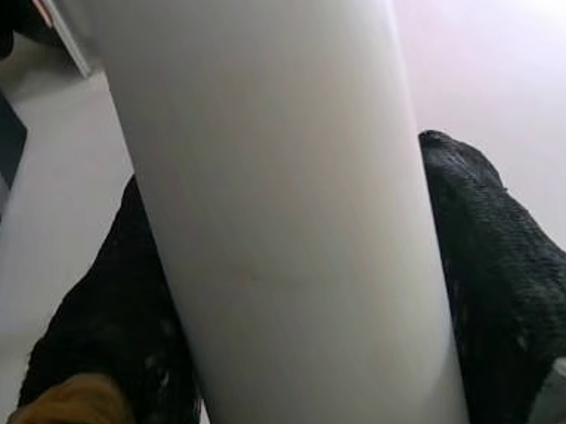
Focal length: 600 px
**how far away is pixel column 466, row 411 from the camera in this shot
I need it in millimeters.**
67mm

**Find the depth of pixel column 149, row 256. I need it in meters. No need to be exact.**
0.07m

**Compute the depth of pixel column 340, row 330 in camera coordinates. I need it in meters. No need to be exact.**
0.06m

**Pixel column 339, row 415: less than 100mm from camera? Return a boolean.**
True

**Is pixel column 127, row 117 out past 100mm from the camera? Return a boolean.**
False

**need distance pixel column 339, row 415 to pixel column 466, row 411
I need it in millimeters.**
15mm

